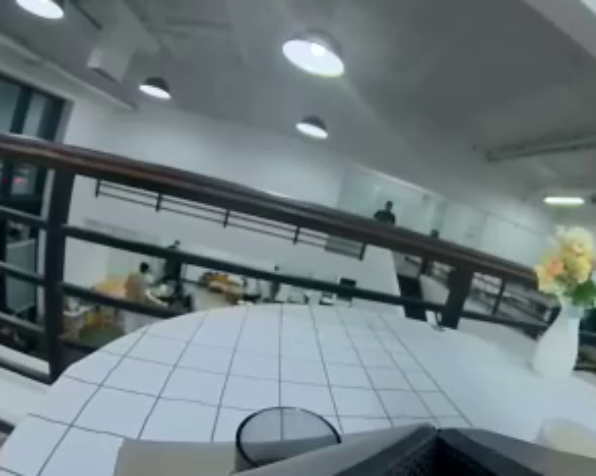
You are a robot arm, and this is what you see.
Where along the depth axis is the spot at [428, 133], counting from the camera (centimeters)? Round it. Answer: It's 500 centimeters away.
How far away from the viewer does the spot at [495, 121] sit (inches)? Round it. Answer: I'd say 159 inches.
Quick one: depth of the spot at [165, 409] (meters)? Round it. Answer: Estimated at 0.30 meters.
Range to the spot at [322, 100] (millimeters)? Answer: 4954 millimeters, roughly.
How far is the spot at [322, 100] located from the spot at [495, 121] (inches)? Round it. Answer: Approximately 108 inches.
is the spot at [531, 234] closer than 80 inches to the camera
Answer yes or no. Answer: no
